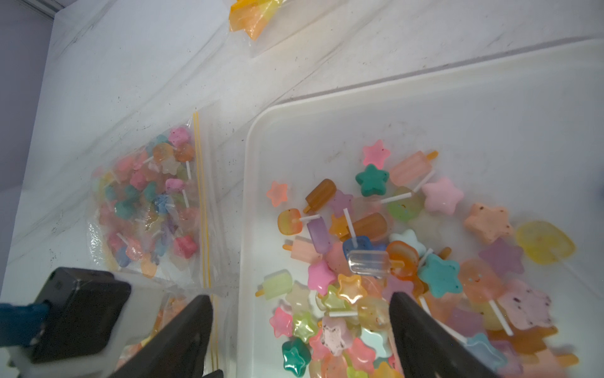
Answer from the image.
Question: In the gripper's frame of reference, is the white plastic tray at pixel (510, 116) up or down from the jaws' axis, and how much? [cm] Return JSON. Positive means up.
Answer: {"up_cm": 6.3}

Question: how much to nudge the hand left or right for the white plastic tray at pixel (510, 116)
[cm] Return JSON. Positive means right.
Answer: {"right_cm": 14.2}

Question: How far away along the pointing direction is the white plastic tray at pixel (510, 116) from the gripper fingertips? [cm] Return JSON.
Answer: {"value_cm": 8.4}

